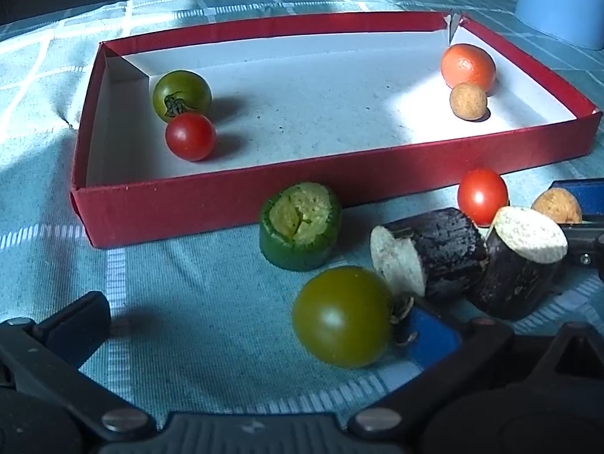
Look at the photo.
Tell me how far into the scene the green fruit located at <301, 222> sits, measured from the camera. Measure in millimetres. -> 162 mm
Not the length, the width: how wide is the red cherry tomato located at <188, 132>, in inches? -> 1.0 in
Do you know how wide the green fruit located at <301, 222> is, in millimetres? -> 30 mm
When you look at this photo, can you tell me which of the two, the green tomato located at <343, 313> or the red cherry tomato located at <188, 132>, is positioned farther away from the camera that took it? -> the red cherry tomato
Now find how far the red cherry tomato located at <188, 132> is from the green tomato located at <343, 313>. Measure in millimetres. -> 129 mm
